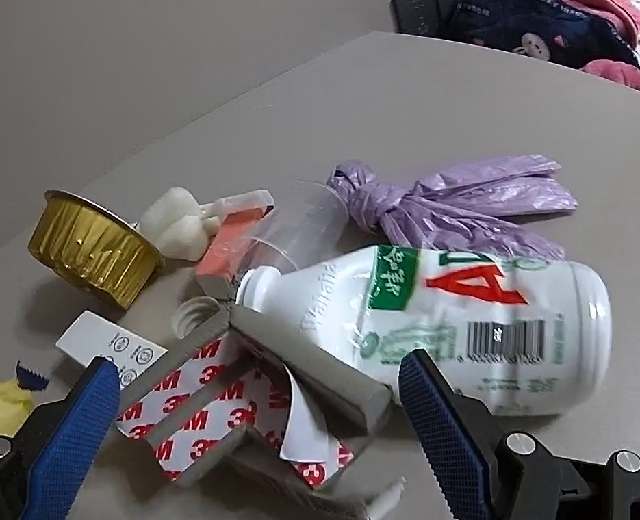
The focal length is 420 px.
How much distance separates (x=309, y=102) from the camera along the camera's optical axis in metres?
0.366

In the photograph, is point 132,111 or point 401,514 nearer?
point 401,514

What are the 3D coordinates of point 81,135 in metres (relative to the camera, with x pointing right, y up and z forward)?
(-0.223, 0.119, 0.340)

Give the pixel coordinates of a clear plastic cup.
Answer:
(300, 227)

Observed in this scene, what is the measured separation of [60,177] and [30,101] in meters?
0.083

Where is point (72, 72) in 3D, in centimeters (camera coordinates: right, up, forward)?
(-21.9, 17.2, 30.5)

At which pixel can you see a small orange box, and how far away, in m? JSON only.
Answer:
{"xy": [231, 248], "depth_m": 0.214}

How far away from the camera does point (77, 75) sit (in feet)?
1.016

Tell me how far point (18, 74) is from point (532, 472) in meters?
0.420

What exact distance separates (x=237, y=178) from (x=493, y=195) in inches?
7.12

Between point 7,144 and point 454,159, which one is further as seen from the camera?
point 7,144

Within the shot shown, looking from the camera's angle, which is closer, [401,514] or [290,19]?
[401,514]

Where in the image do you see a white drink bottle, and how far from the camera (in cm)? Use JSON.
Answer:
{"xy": [464, 323], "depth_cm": 13.4}

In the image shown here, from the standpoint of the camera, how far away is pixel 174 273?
0.240m

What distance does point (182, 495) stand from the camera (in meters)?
0.143

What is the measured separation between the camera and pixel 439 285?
0.148 m

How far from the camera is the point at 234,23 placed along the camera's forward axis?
379 millimetres

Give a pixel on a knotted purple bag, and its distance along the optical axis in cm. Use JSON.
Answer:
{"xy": [450, 200], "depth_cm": 20.6}

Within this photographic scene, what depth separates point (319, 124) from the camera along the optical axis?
33.2 cm

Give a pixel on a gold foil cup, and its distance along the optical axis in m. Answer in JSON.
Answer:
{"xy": [94, 254], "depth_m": 0.183}

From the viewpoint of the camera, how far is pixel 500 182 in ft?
0.688

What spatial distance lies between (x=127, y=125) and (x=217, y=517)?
0.359m
